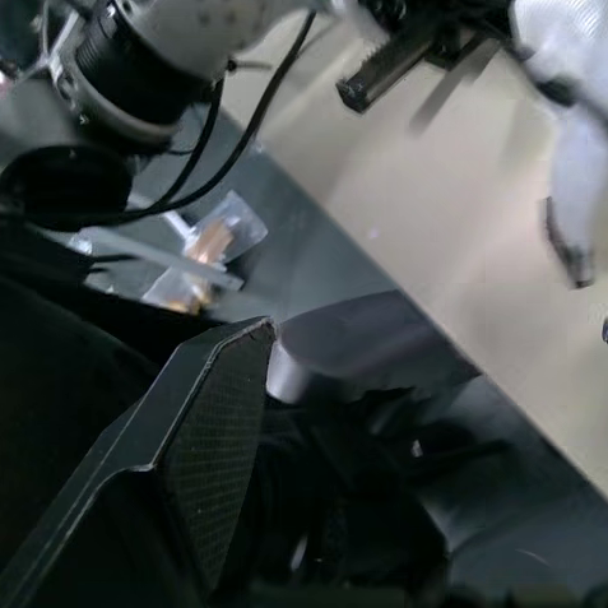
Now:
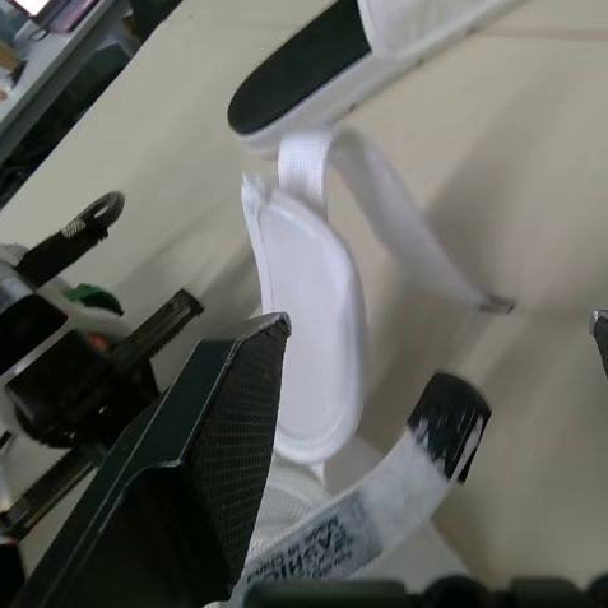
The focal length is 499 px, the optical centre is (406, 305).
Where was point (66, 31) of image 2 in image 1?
out of view
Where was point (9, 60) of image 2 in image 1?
out of view
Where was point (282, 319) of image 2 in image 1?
on the gripper
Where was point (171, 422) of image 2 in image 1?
on the gripper
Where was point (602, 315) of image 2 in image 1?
on the gripper
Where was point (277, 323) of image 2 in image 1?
on the gripper
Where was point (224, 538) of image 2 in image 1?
on the gripper
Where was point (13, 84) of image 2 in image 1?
out of view
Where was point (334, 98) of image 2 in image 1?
out of view
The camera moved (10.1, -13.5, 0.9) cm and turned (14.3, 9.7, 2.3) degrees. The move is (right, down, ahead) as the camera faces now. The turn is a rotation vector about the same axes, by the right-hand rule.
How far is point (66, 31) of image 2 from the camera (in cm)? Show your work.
Same point in image 1: out of view, so can't triangulate
Depth ≈ 111.8 cm
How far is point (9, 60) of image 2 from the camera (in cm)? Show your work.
Same point in image 1: out of view, so can't triangulate
Depth ≈ 117.9 cm
